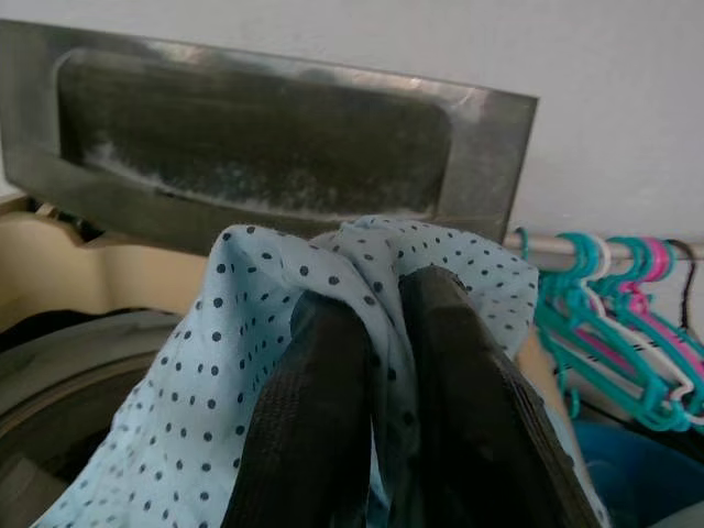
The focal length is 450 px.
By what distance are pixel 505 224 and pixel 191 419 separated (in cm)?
32.1

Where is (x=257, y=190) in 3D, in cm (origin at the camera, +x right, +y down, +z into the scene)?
(-8.0, -6.1, 38.6)

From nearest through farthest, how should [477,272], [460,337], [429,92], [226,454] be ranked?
[460,337], [226,454], [477,272], [429,92]

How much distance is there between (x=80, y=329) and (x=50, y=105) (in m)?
0.207

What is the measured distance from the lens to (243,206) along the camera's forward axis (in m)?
0.391

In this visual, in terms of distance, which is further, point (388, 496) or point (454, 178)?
point (454, 178)

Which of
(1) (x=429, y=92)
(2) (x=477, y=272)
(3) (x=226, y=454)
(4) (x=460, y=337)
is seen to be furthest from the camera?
(1) (x=429, y=92)

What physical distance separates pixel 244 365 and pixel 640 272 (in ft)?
1.535

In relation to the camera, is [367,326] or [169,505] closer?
[367,326]

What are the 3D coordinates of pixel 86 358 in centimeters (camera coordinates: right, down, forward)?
(-24.5, 9.0, 41.2)

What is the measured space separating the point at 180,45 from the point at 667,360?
50.3 centimetres

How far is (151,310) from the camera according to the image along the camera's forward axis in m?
0.444

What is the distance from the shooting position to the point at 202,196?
1.293 ft

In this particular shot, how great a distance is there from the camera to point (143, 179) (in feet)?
1.313

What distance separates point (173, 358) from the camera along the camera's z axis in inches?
3.96

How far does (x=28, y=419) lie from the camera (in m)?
0.378

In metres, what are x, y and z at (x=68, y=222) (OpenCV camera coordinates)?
(-0.268, -0.036, 0.422)

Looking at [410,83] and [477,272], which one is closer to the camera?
[477,272]

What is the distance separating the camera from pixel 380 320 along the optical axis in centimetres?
7.1

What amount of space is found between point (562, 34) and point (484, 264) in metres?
0.447

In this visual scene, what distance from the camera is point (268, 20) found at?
469 mm

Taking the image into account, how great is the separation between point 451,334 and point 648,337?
0.450 metres

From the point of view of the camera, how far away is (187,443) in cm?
9.9
